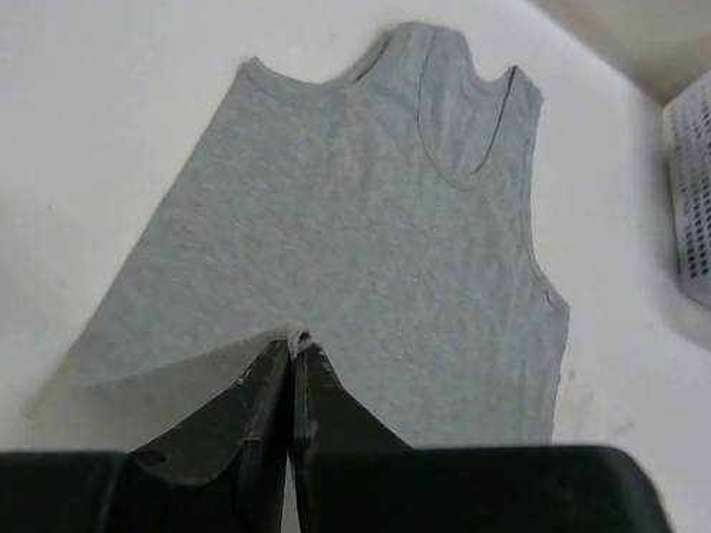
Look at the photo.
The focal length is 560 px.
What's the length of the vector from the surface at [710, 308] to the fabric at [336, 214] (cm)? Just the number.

53.1

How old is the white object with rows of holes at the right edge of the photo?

Its age cannot be determined from the photo.

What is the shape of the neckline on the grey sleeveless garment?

A rounded U shape

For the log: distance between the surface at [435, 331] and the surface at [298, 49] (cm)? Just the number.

23.0

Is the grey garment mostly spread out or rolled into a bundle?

The grey garment is mostly spread out on the white surface.

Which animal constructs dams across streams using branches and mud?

The beaver

